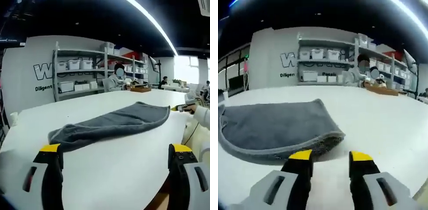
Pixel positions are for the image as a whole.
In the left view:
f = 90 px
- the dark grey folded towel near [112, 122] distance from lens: 0.5 m
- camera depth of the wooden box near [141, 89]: 1.4 m
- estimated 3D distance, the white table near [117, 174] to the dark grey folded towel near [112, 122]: 0.3 m
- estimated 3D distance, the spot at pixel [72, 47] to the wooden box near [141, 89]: 2.5 m
